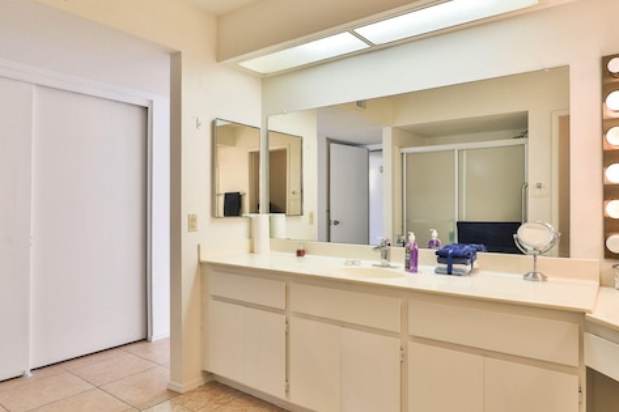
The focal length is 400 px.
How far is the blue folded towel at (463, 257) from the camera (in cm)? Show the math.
Opposite edges: (436, 250), (483, 252)
Actual size ≈ 24.6 cm
Size in the image = sqrt((483 - 436)^2 + (252 - 250)^2) = 47 px
Depth = focal length * actual size / size in the image = 400 * 24.6 / 47 = 209.4 cm
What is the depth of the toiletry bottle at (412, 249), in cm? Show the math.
Opposite edges: (412, 232), (411, 272)
Actual size ≈ 23.0 cm
Size in the image = sqrt((412 - 411)^2 + (272 - 232)^2) = 40 px
Depth = focal length * actual size / size in the image = 400 * 23.0 / 40 = 230.0 cm
